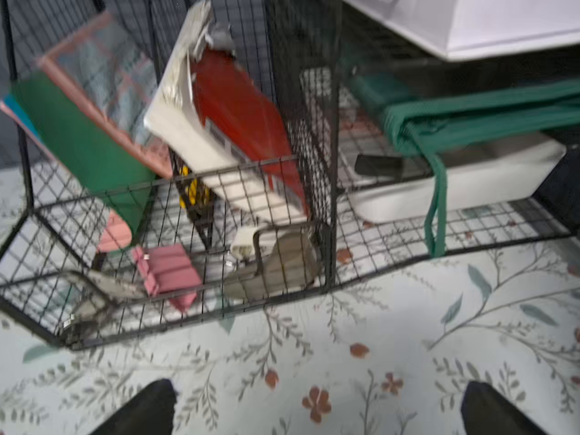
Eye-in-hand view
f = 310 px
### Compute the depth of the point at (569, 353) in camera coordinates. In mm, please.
The point at (569, 353) has a depth from the camera of 173 millimeters.

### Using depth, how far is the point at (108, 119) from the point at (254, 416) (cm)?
The Euclidean distance from the point at (108, 119) to the point at (254, 416) measures 24.6 centimeters.

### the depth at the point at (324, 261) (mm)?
Looking through the camera, the point at (324, 261) is about 204 millimeters away.

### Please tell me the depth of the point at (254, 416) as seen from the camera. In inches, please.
The estimated depth of the point at (254, 416) from the camera is 7.0 inches.

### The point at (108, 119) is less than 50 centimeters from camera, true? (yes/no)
Yes.

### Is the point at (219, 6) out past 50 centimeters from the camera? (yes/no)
No.

